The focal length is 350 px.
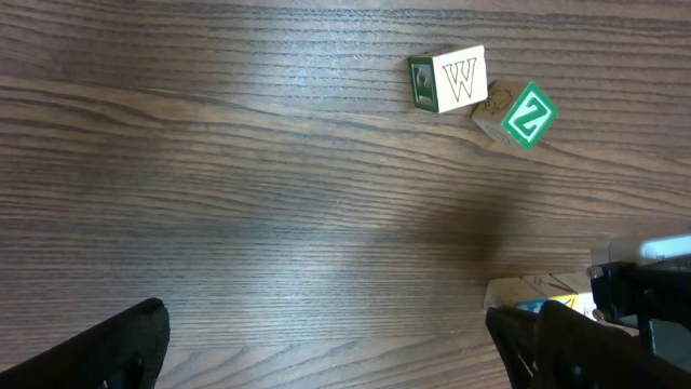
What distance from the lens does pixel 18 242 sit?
180 millimetres

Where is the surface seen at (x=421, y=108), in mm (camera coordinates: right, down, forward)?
(45, -52, 209)

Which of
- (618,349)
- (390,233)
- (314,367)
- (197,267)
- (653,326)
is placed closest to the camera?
(618,349)

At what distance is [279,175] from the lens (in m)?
0.21

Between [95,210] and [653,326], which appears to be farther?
[95,210]

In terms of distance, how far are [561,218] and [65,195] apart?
1.092ft

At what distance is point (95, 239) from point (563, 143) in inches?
12.16

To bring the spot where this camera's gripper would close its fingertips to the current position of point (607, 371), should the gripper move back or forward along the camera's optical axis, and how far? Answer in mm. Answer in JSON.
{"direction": "back", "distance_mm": 30}

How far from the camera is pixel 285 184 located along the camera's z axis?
0.21 meters

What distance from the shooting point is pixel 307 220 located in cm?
22.0

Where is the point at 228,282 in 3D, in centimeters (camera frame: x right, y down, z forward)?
(-7.4, 5.5, 21.9)

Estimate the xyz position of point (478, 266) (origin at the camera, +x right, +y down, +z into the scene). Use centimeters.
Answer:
(10.2, 5.5, 27.1)

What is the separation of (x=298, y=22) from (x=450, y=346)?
0.27 metres

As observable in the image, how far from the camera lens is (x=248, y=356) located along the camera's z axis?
0.24 metres

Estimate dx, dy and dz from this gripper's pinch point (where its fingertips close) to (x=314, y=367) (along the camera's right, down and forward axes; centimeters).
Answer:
(-2.3, 9.5, 16.6)

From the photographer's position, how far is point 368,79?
202 mm

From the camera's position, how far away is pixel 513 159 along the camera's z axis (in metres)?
0.25

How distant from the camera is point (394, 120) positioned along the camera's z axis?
0.703 feet

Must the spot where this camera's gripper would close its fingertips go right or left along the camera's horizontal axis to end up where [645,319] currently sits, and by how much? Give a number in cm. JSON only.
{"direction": "right", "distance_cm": 12.5}

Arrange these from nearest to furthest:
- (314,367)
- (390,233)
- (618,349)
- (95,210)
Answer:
(618,349)
(95,210)
(390,233)
(314,367)

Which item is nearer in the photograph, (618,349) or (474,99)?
(618,349)

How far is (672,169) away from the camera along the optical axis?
29.4 centimetres

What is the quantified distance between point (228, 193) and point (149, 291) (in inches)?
3.01

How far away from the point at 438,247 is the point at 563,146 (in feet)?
0.39

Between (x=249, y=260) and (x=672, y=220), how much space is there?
0.37 meters

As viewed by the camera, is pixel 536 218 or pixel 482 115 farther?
pixel 536 218

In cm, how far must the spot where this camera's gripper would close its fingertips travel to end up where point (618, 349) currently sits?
6.0
